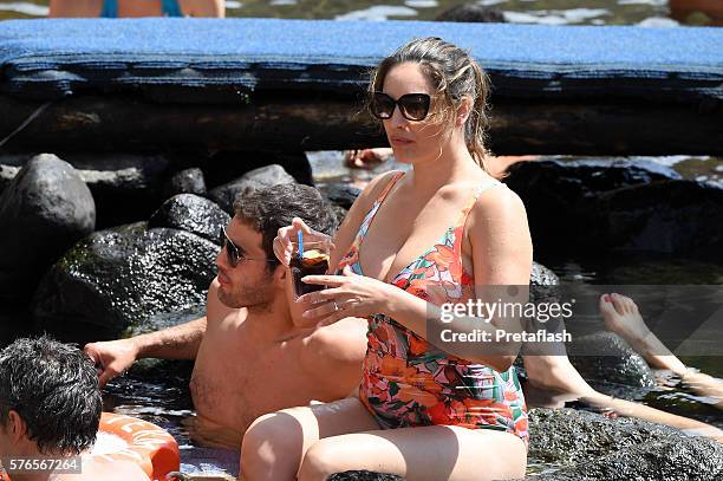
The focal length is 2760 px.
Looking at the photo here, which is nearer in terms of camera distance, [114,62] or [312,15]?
[114,62]

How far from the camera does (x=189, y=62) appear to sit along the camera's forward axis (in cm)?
1423

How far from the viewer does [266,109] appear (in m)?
14.6

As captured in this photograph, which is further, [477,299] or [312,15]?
[312,15]

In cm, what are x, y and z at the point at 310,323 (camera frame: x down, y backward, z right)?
(24, -812, -15)

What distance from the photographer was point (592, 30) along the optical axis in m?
16.3

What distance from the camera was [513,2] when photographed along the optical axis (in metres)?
26.1

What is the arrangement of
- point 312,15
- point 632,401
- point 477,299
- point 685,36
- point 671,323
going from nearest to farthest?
1. point 477,299
2. point 632,401
3. point 671,323
4. point 685,36
5. point 312,15

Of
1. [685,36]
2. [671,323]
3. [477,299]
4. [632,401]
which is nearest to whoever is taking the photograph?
[477,299]

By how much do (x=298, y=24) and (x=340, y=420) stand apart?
7.93m

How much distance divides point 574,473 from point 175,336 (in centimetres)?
287

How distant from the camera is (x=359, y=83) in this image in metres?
14.3

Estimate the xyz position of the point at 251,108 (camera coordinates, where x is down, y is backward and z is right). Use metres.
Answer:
(-0.70, -14.56, -0.58)

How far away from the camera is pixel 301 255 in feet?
26.3

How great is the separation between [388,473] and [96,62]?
6.97 metres

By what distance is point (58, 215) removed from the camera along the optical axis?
1328 centimetres

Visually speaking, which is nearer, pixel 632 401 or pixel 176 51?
pixel 632 401

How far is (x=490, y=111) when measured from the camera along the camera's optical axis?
14.7m

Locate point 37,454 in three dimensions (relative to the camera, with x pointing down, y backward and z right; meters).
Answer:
(0.57, -7.30, -0.86)

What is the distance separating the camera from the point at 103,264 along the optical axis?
13.0 metres

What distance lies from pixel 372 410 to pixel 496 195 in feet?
2.66

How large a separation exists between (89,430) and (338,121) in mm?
7388

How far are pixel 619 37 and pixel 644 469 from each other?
7750 millimetres
